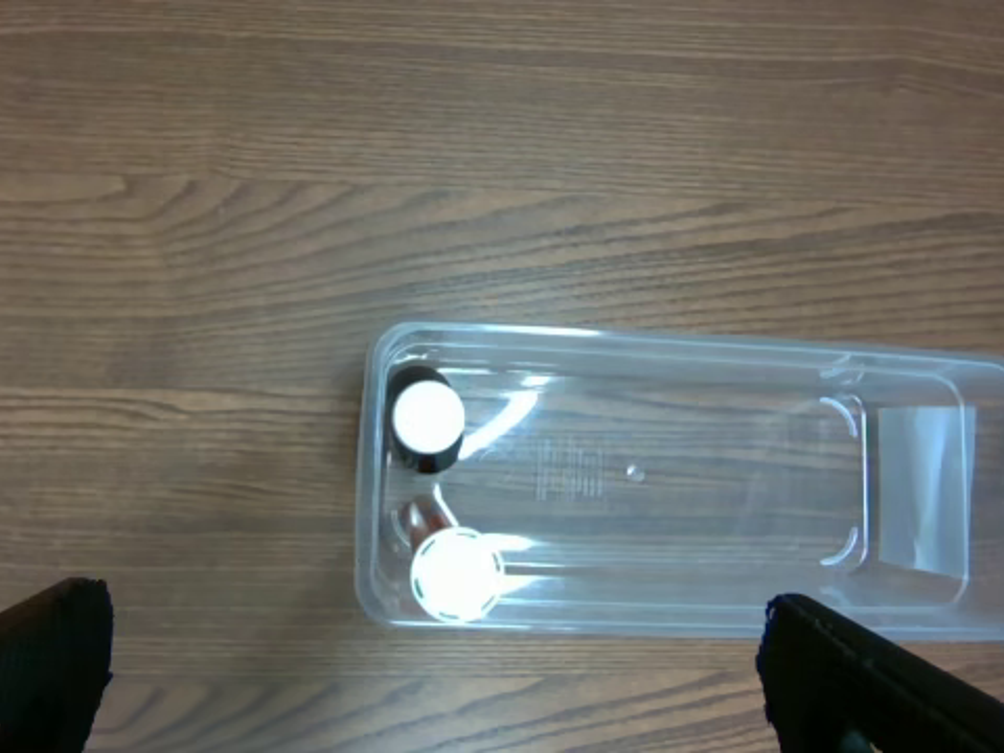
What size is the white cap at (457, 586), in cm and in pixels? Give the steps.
Real span ≈ 3.3 cm
Endpoints: (457, 528), (457, 622)
Span in pixels = 622 − 528 = 94 px
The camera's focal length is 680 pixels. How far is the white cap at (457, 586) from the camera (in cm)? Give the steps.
Depth = focal length × real span ÷ span in pixels = 680 × 3.3 ÷ 94 = 23.9 cm
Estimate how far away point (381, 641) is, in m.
0.376
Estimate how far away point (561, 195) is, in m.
0.410
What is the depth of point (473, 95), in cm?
41.1
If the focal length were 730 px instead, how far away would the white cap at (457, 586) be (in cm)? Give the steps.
Depth = focal length × real span ÷ span in pixels = 730 × 3.3 ÷ 94 = 25.6 cm
